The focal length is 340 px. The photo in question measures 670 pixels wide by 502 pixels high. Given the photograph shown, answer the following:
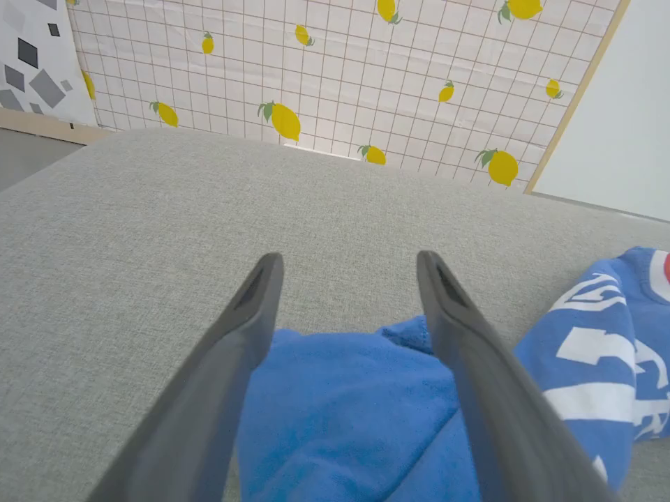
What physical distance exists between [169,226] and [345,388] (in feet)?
0.65

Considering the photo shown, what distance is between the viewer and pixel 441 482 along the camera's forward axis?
116mm

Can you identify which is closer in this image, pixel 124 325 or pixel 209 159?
pixel 124 325

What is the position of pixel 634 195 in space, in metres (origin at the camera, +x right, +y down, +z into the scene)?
(0.956, -0.177, 1.049)

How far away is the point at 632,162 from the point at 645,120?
0.13 m

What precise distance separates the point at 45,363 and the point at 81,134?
3.709 ft

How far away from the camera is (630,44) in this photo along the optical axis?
80.8cm

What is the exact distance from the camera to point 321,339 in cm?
16.3

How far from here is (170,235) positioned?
258 mm

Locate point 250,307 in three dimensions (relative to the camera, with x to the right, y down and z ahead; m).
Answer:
(-0.022, 0.014, 0.087)

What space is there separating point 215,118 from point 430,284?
0.97m

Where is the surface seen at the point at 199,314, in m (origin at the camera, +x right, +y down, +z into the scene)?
(-0.082, 0.038, 0.207)

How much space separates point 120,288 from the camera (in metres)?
0.22

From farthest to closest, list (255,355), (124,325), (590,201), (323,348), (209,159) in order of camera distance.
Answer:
(590,201), (209,159), (124,325), (323,348), (255,355)

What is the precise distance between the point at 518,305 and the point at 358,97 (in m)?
0.72

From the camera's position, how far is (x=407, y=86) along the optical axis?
797mm

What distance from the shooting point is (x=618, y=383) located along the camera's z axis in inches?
5.64

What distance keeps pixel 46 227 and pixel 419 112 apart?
2.586 feet

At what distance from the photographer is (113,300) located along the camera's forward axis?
0.21 meters

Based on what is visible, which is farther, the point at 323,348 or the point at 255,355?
the point at 323,348

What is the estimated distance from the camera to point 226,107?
0.89 meters

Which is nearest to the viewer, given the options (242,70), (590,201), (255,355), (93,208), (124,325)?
(255,355)

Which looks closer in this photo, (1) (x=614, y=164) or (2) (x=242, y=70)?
(2) (x=242, y=70)
